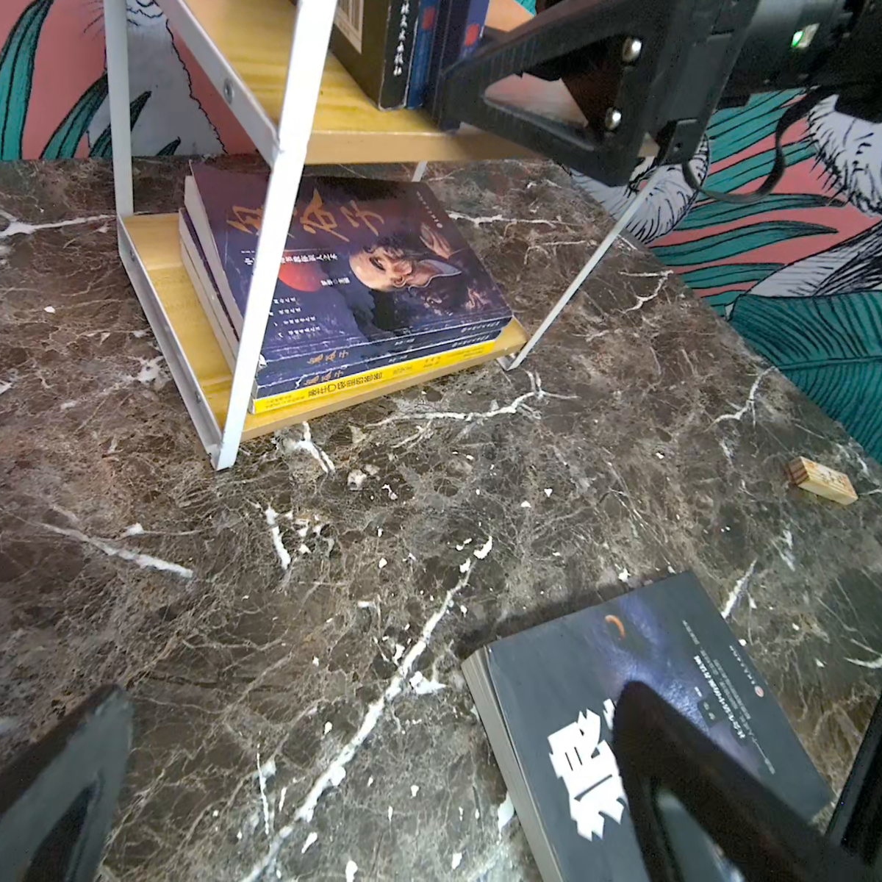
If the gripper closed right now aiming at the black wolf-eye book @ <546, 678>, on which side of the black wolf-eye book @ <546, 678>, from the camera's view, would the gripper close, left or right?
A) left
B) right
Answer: A
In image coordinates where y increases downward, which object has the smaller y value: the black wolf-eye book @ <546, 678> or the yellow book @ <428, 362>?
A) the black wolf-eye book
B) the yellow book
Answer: B
